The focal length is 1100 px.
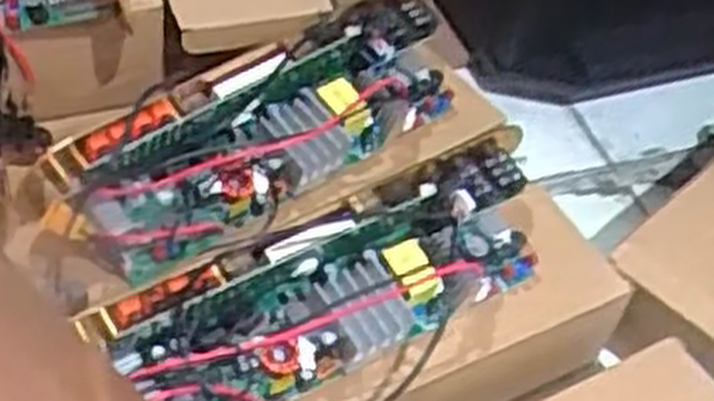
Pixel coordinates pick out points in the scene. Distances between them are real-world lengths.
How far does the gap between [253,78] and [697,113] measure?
1.244ft

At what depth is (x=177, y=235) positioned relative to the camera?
583mm

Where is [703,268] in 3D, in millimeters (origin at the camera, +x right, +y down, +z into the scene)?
(191, 39, 635)

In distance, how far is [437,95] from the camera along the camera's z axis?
68.7cm

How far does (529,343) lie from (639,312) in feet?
0.241

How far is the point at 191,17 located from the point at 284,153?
0.091 metres

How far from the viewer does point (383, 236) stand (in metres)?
0.571

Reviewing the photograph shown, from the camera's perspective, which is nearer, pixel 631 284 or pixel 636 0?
pixel 631 284

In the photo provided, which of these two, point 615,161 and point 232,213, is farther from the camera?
point 615,161

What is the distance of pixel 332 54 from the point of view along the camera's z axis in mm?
650

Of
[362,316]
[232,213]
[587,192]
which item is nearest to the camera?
[362,316]

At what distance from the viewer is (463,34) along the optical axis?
0.824 metres

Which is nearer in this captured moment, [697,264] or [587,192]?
[697,264]

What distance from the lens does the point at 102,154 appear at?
0.568m

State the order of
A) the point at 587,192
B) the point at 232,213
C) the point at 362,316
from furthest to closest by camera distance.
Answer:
the point at 587,192 → the point at 232,213 → the point at 362,316

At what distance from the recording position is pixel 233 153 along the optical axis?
1.990 ft

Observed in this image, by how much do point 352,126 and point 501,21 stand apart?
0.703ft

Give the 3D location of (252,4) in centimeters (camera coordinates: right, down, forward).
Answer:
(-6.0, -11.0, 62.8)

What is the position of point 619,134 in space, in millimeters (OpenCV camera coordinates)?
(187, -46, 822)

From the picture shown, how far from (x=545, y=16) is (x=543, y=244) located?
216 mm

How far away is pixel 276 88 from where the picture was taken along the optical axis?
625 millimetres

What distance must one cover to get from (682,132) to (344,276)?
1.214ft

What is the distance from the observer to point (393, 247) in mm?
567
